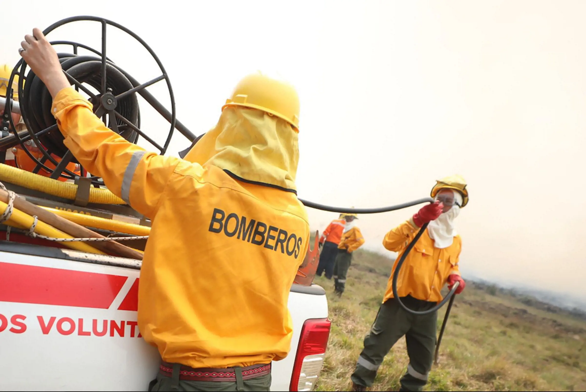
What's the extra depth of the firefighter holding hose @ (416,287) beyond the yellow sleeve cuff @ (67,102)?
Answer: 7.7 feet
Depth estimate for the dark green trousers @ (212,385), please.
Answer: 5.5 feet
what is distance of the yellow hard hat @ (267,97) to the camera
Answer: 5.9 feet
ok so the spot at (90,144) and the spot at (429,314), which one is further away from the camera in this shot
Answer: the spot at (429,314)
What's the depth of the spot at (302,297) in this frame?
Answer: 6.8 feet
What's the range from the camera to the spot at (437,234)?
Answer: 13.6 feet
If you measured straight from the firefighter holding hose @ (416,287) to the spot at (429,314) with a ruler, what would you get?
Answer: 0.7 feet
What is the distance between the yellow hard hat @ (267,97) and the yellow sleeve cuff @ (67,102), measured point to point?
Answer: 2.1 feet
